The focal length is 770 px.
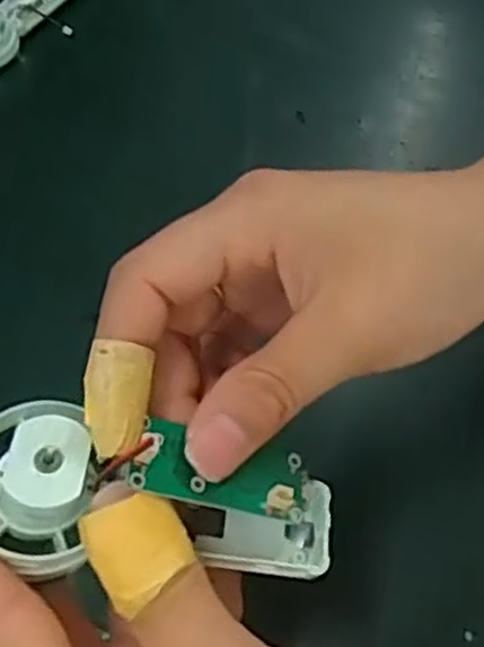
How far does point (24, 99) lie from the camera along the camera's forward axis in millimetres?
423

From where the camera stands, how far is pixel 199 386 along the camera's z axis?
20.8 centimetres

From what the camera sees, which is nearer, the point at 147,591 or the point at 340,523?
the point at 147,591

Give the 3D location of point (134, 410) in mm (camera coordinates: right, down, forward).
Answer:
(-24, 19, 183)

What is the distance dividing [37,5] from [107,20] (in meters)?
0.041

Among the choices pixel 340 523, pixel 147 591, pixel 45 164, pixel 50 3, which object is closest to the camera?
pixel 147 591

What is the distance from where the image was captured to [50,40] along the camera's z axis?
42.9 cm

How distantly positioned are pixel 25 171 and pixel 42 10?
108mm

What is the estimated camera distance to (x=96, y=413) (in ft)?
0.591

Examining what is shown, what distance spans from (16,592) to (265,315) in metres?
0.080

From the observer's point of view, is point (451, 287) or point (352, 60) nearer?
point (451, 287)

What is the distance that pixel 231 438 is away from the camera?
0.627ft

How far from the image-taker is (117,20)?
1.429 ft

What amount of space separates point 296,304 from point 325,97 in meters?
0.230

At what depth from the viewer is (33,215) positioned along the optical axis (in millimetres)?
381

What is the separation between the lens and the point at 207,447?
7.47 inches

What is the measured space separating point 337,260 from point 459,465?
17.2cm

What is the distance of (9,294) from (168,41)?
0.557ft

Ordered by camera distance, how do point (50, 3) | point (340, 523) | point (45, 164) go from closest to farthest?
point (340, 523)
point (45, 164)
point (50, 3)

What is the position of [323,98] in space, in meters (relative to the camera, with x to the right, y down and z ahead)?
(0.042, -0.116, 0.387)

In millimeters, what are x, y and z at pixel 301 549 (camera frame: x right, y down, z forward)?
(16, 59, 212)

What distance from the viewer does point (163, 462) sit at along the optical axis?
0.623 feet
